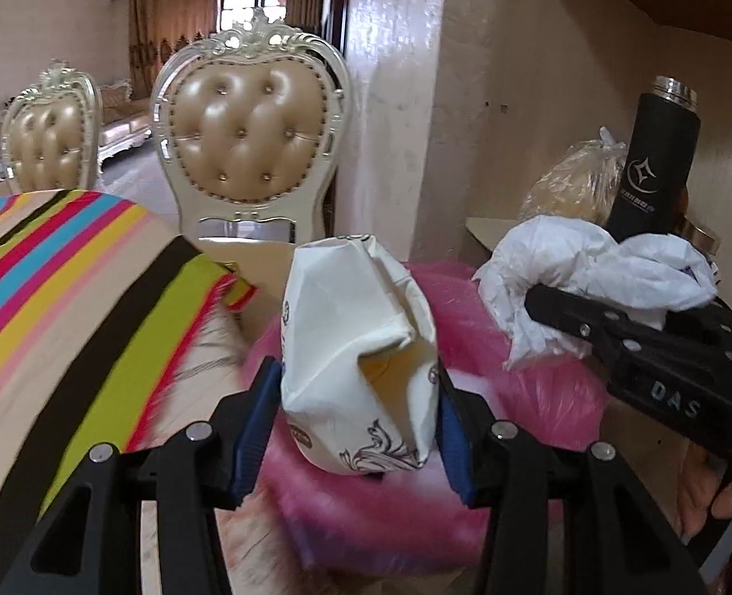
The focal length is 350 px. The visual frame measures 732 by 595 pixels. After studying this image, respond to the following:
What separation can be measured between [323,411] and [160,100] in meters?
0.96

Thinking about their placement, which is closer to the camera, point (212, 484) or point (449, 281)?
point (212, 484)

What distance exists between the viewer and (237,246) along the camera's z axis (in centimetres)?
84.1

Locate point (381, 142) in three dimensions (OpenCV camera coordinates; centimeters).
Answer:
(2.9, -27.1, 56.7)

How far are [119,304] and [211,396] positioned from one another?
0.14 metres

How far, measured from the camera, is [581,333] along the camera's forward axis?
4.79 inches

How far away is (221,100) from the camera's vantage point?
0.71 metres

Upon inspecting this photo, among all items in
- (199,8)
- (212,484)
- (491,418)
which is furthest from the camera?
(199,8)

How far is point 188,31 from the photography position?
11.063 ft

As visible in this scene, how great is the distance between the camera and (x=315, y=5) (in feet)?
10.94

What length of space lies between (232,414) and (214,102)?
34.53 inches

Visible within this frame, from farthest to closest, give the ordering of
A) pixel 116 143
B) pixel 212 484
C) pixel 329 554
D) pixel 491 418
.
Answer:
pixel 116 143 → pixel 329 554 → pixel 491 418 → pixel 212 484

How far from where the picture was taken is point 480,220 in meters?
0.39

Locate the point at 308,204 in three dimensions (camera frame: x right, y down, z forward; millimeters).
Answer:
(-150, -242, 876)

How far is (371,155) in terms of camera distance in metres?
0.65

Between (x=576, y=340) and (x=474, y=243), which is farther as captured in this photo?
(x=474, y=243)

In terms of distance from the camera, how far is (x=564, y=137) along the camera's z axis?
32.9cm

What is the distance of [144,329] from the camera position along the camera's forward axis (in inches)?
9.13

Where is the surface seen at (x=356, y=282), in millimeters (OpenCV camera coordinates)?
(-3, -4, 102)

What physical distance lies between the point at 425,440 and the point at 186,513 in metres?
0.07

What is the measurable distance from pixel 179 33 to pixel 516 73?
546.4 cm

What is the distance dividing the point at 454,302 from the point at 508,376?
0.08 m

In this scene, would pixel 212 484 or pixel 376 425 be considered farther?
pixel 376 425
